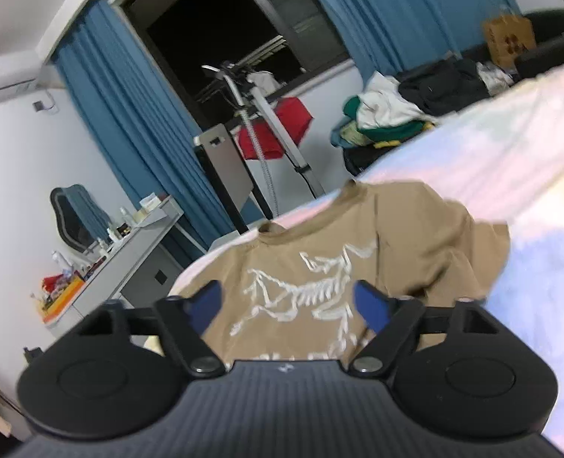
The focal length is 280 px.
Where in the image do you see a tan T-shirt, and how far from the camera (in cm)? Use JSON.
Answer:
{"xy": [357, 255], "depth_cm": 37.2}

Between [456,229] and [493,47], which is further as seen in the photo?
[493,47]

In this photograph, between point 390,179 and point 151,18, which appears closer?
point 390,179

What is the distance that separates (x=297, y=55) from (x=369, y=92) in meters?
0.722

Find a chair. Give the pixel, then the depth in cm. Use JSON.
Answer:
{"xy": [223, 166], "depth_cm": 113.7}

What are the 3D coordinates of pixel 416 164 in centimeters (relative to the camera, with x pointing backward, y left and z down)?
(-44.3, -24.0, -11.5)

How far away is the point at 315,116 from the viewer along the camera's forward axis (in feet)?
4.967

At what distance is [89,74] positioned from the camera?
153.5cm

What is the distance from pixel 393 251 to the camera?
1.082 ft

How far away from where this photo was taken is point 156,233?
5.682 feet

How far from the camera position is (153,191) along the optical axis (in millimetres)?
2103

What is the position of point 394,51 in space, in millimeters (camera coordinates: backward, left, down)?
(-1132, -582, -921)

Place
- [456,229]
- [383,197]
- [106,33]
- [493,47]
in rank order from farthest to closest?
[106,33]
[493,47]
[383,197]
[456,229]

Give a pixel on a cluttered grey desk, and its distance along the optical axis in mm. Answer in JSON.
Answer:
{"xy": [107, 263], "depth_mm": 1268}

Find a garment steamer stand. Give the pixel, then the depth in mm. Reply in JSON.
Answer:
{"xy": [279, 126], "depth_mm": 1088}

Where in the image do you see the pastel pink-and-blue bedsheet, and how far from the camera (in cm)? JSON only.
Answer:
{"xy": [507, 166], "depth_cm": 30.3}

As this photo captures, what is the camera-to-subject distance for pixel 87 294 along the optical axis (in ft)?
3.546

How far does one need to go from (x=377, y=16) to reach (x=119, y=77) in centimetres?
181.2

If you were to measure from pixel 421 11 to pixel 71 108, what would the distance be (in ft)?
8.561

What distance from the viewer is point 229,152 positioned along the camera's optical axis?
1.250 metres

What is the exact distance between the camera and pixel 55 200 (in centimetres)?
135.2

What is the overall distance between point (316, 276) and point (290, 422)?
34.2 cm
